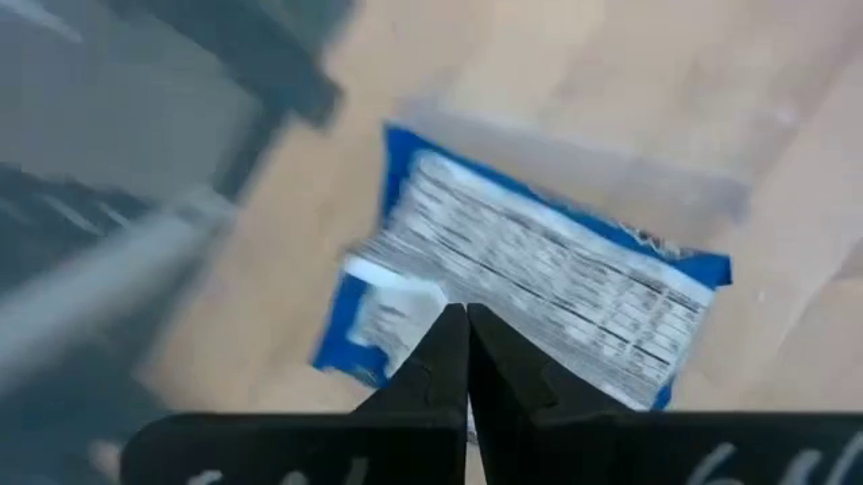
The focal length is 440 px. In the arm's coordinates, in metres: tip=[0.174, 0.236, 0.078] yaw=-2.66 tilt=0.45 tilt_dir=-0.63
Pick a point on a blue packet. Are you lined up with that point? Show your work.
Blue packet: pixel (538, 271)
Spot straight below the gripper: (488, 299)
Offset right in the image: about 0.019 m
Offset up in the image: about 0.011 m
Image right, in the arm's axes = (cos(yaw), sin(yaw)) = (cos(-2.66), sin(-2.66)) = (-0.886, -0.463)
Image up, in the arm's axes = (-sin(yaw), cos(yaw)) = (0.463, -0.886)
Move = offset right * image right + offset up * image up = 0.019 * (-0.886, -0.463) + 0.011 * (0.463, -0.886) = (-0.012, -0.019) m
Goal = tip + move = (0.174, 0.236) + (-0.012, -0.019) = (0.162, 0.217) m
Distance to move = sqrt((-0.012)^2 + (-0.019)^2) = 0.022 m
Lined up (within 0.02 m)? 0.022 >= 0.02, so no
